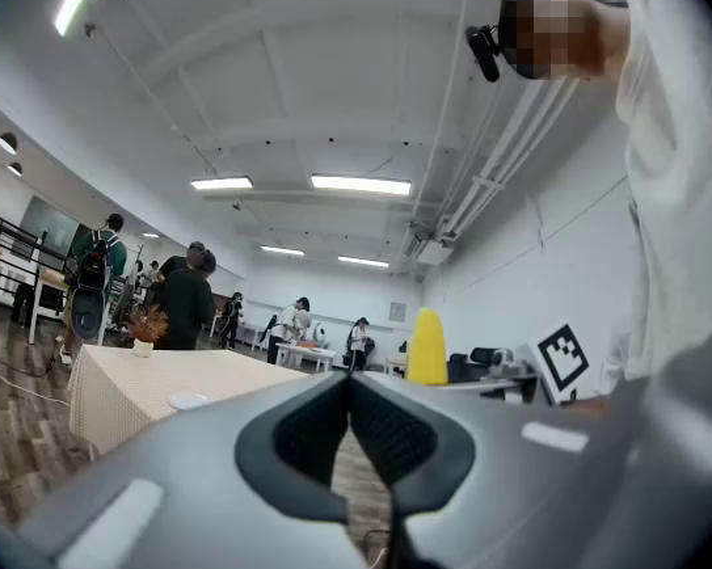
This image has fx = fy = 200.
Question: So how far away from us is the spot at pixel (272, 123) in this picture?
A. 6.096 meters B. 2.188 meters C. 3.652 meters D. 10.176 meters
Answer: B.

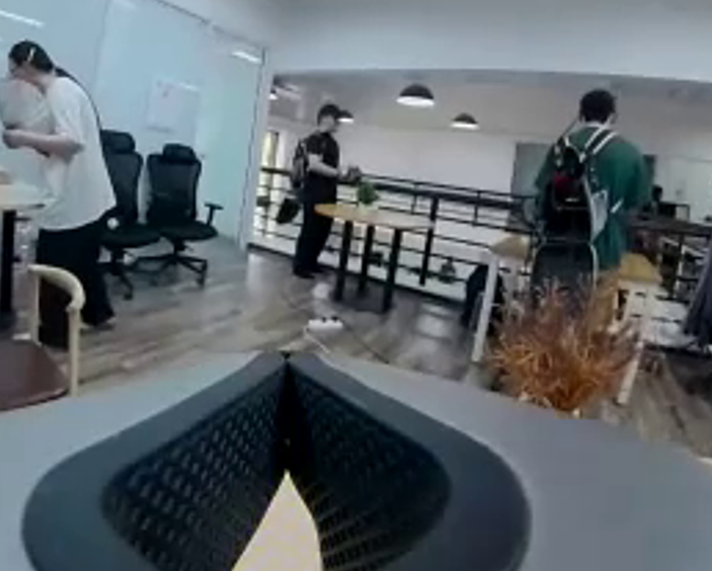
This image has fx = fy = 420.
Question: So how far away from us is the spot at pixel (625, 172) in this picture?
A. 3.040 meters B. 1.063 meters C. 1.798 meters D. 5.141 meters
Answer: C.

